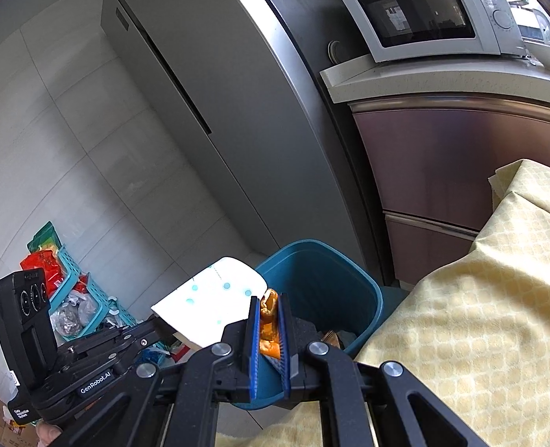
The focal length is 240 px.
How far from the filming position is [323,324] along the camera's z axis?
1.275 feet

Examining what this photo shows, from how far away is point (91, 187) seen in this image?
0.96 m

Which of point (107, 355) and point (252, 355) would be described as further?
point (107, 355)

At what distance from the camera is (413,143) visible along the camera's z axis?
1.436 ft

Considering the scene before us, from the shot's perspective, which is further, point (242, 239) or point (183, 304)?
point (242, 239)

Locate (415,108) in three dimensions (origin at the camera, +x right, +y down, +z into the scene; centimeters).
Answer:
(27.3, -23.1, 37.6)

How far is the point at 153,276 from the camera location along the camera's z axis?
1.23m

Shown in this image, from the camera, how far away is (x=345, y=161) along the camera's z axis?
0.58 metres

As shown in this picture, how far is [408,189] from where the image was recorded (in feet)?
1.74

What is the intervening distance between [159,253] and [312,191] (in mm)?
977

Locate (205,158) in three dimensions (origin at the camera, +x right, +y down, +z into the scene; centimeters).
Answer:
(-31.2, -29.9, 103.7)

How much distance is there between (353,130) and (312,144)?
0.13 metres

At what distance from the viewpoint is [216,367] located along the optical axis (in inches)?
2.64

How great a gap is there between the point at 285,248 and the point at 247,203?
0.74 meters

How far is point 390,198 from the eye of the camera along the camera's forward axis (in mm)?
599

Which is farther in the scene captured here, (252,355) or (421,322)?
(421,322)

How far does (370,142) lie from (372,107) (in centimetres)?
9.4

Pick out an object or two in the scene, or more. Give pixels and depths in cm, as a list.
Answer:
- orange peel (268, 326): 11.3 cm
- bin (328, 286): 33.5 cm
- teal basket (84, 286): 83.4 cm
- cup (214, 302): 17.7 cm
